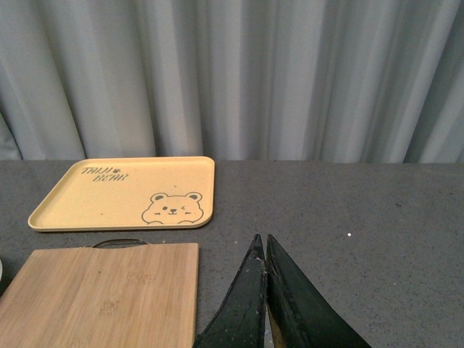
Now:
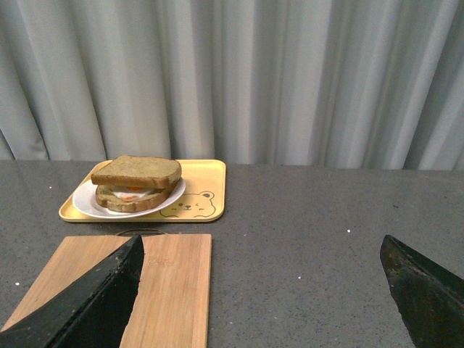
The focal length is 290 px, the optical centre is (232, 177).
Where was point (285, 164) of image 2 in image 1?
[278, 160]
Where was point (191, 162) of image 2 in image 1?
[176, 160]
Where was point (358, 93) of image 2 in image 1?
[357, 82]
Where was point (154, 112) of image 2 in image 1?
[135, 105]
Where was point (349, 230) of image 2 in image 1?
[349, 234]
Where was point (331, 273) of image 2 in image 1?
[332, 285]
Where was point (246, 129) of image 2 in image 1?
[236, 123]
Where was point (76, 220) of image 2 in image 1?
[47, 229]
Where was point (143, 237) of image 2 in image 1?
[122, 249]
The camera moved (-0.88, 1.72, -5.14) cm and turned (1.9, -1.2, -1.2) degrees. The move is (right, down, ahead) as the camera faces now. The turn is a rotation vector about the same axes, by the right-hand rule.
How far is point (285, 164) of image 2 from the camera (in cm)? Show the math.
Match in image 1: (278, 160)
Lens distortion: small
With the camera's turn undone = (278, 160) rotated by (-1.9, 1.2, 1.2) degrees = (284, 171)
Shift in y = 171 - 164 = 7 px, too small to triangulate
Depth by eye ~ 74.8 cm
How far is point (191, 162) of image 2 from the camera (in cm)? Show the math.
Match in image 1: (176, 160)
Lens distortion: small
With the camera's turn undone = (176, 160) rotated by (-1.9, 1.2, 1.2) degrees = (183, 169)
Shift in x = 183 - 191 = -8 px, too small to triangulate
Depth by eye ~ 72.5 cm
